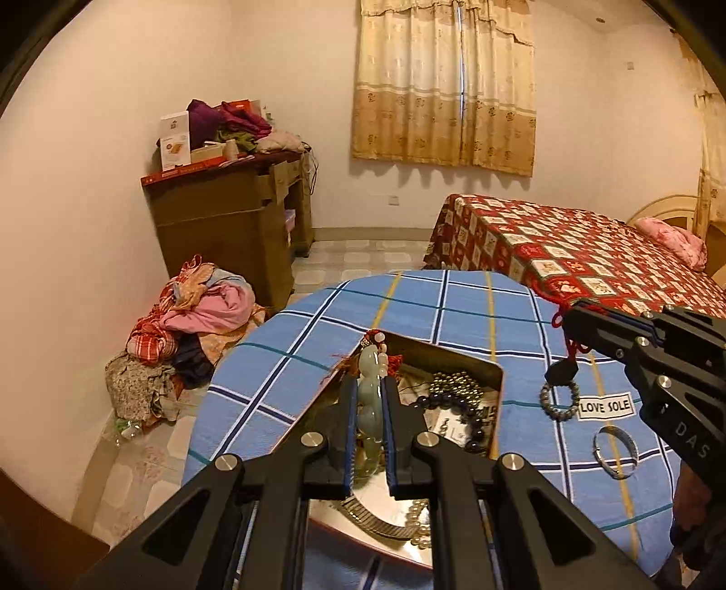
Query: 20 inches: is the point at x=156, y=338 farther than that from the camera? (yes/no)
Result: Yes
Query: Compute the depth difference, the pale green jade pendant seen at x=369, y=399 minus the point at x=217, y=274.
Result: Just about -37.8 inches.
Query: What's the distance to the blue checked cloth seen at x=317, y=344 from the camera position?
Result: The camera is 13.0 inches from the blue checked cloth seen at x=317, y=344.
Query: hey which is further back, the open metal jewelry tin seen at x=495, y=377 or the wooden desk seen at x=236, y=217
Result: The wooden desk lies farther out.
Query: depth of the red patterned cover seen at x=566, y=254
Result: The camera is 24.7 inches from the red patterned cover seen at x=566, y=254.
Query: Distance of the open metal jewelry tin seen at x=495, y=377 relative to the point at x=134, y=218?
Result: My estimate is 52.6 inches.
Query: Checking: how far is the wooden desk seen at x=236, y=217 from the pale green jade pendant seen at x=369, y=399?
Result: About 44.5 inches, straight-line.
